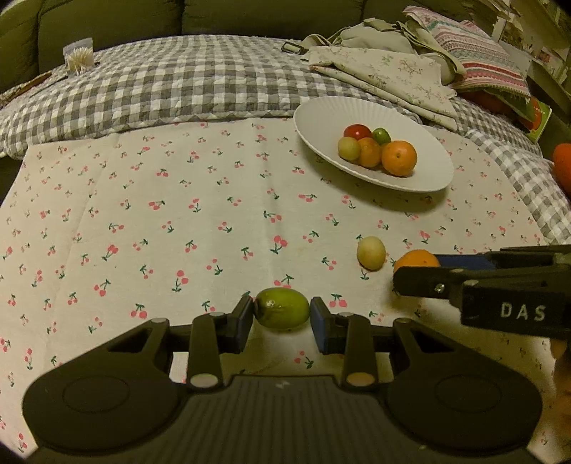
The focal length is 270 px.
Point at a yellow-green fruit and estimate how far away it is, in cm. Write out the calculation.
Pixel: (278, 308)
Opposite edges: (281, 287), (281, 329)
Apparent span = 329 - 287 = 42 px
Actual span: about 2.5 cm
Depth = focal length * actual span / apparent span = 270 * 2.5 / 42 = 16.1 cm
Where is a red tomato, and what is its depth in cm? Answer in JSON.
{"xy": [357, 131], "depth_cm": 30.2}
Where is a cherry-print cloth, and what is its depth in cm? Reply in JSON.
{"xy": [120, 231], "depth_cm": 21.3}
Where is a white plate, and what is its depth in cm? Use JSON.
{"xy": [322, 120], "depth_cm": 31.9}
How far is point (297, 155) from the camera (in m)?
0.306
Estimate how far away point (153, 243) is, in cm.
21.0
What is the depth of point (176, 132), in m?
0.313
